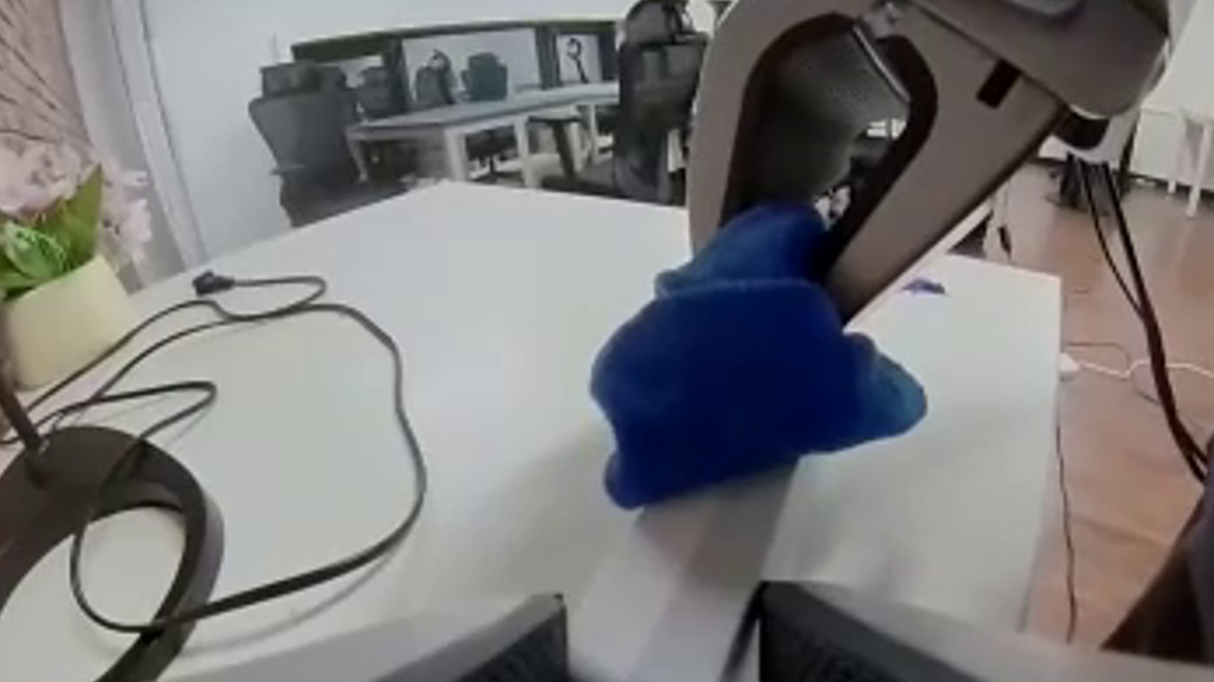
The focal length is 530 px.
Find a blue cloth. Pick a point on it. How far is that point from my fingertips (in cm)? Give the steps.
Where the fingertips would meet: pixel (695, 576), depth ~ 11.0 cm
Blue cloth: pixel (736, 375), depth ~ 11.4 cm
Forward = object depth - fingertip depth = 11.4 - 11.0 = 0.4 cm
Right of the fingertips ~ 0.9 cm
Down from the fingertips ~ -4.4 cm
Total distance = sqrt(forward**2 + right**2 + down**2) = sqrt(0.4**2 + 0.9**2 + (-4.4)**2) = 4.5 cm
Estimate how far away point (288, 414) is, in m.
0.252
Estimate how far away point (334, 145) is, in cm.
256.6
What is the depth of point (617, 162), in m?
2.027
